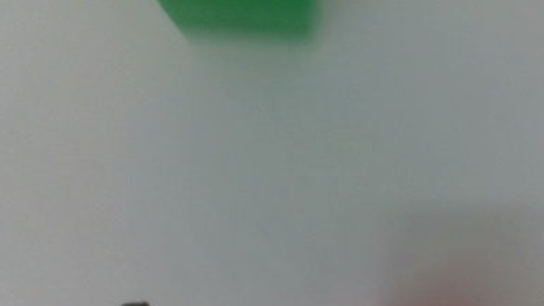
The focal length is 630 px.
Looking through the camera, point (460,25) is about 23.4 centimetres away.
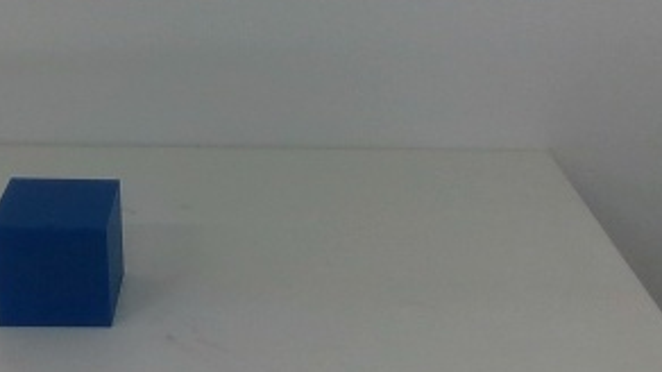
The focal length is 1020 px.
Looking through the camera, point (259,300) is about 49.5 centimetres away.
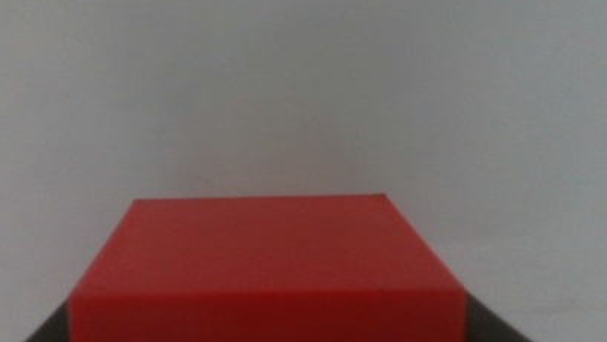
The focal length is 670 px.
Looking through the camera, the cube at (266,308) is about 8.6 centimetres away.
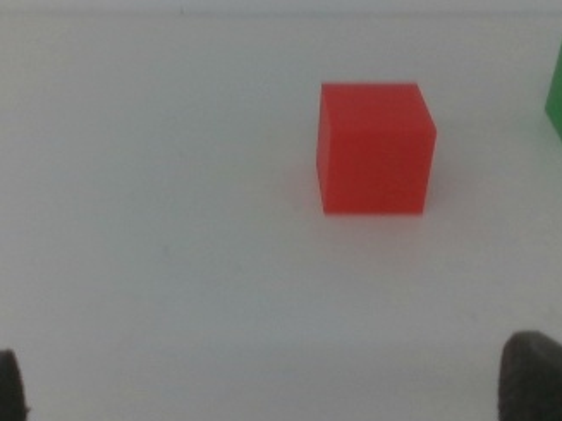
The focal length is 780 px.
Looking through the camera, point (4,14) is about 61.2 centimetres away.
